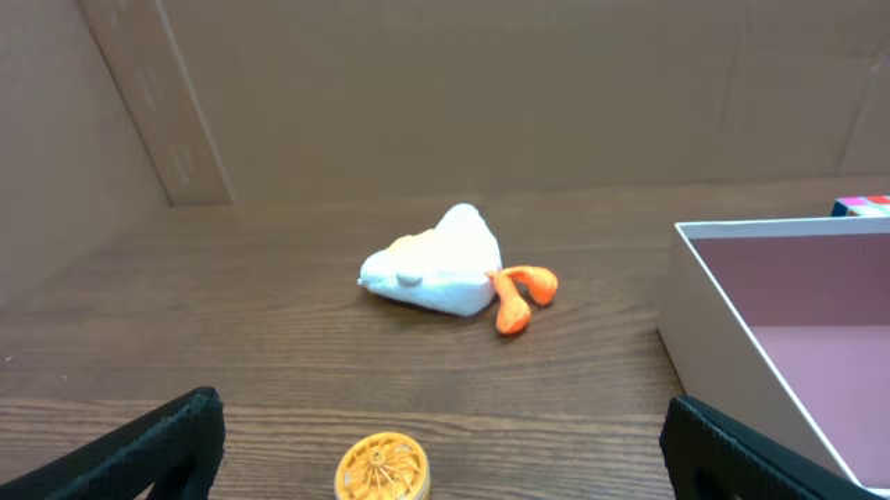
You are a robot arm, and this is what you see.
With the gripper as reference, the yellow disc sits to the left.
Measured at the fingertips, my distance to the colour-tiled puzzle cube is 44 cm.
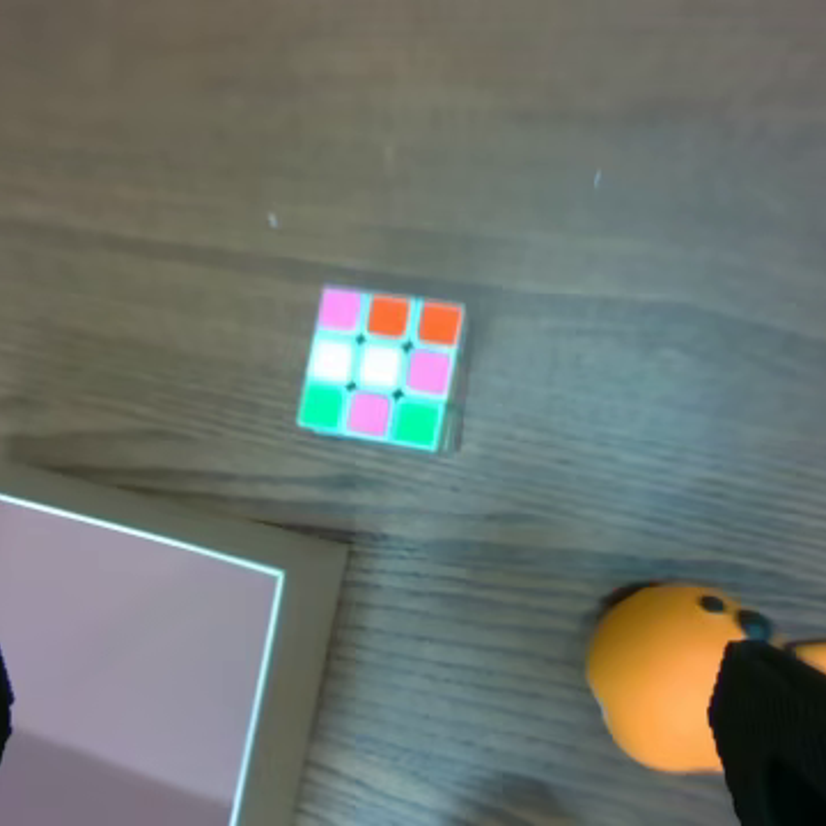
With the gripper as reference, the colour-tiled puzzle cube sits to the right.
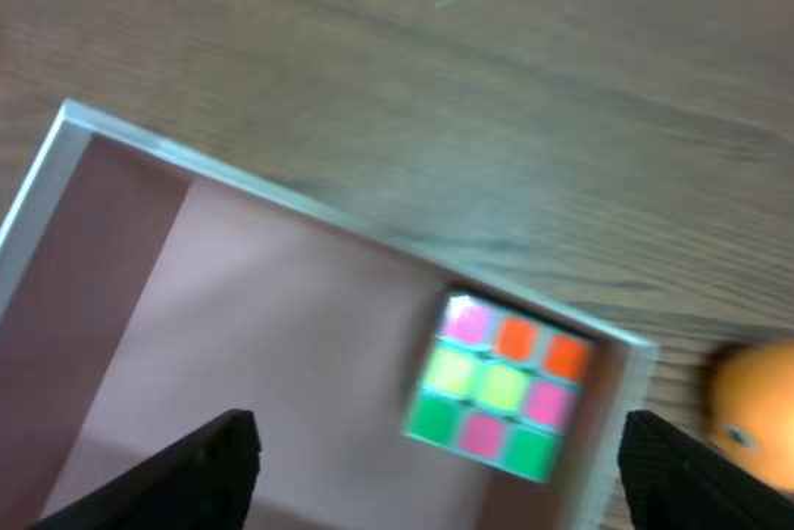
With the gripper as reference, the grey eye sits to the right.
